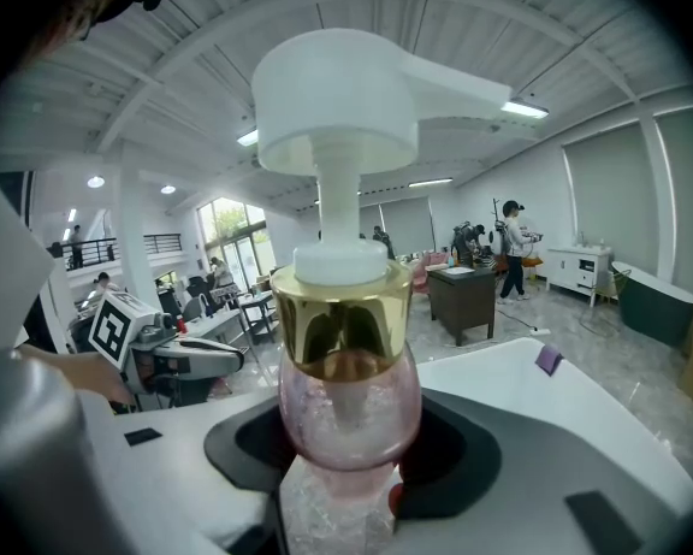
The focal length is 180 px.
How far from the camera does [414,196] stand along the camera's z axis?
571.2 cm

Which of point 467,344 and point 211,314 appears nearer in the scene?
point 467,344

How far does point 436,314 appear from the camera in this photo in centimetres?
230.1

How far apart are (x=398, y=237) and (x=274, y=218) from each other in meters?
4.37

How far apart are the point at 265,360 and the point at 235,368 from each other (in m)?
2.58

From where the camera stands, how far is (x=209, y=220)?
6.23 metres

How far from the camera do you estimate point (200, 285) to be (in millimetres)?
2910

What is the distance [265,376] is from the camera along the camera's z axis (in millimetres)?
1931

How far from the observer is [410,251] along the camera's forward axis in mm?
6038

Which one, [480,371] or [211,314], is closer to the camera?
[480,371]

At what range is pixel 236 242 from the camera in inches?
255.92

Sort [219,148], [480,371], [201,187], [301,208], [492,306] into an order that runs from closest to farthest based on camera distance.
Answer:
[480,371] → [492,306] → [219,148] → [201,187] → [301,208]

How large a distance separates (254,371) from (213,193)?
2971 mm

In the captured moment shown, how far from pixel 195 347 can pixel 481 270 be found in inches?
89.20

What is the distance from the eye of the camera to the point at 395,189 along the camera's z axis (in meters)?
5.73

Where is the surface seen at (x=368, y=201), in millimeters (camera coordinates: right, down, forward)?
(725, -2533, 5816)

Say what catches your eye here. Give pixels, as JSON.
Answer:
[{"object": "pink bottle", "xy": [345, 377]}]

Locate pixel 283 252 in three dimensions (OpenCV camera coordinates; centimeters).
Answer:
(-225.0, -91.6, 630.2)
